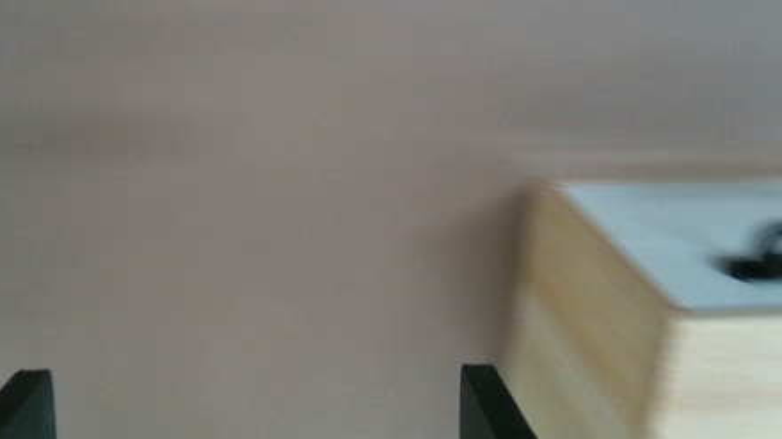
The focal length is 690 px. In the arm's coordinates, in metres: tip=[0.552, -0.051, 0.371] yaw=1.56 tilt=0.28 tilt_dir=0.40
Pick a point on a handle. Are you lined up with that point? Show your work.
Handle: at (774, 263)
Where the gripper would land: (230, 32)
Offset right in the image ≈ 0.330 m
Offset up in the image ≈ -0.123 m
Image right, in the arm's axes = (cos(yaw), sin(yaw)) = (cos(1.56), sin(1.56)) = (0.011, 1.000)
Image up, in the arm's axes = (-sin(yaw), cos(yaw)) = (-1.000, 0.011)
Move = offset right × image right + offset up × image up = 0.330 × (0.011, 1.000) + (-0.123) × (-1.000, 0.011) = (0.127, 0.329) m
Goal = tip + move = (0.552, -0.051) + (0.127, 0.329) = (0.679, 0.278) m
Distance to move = √(0.127² + 0.329²) = 0.353 m
Lined up (within 0.02 m)? 0.353 ≥ 0.02, so no
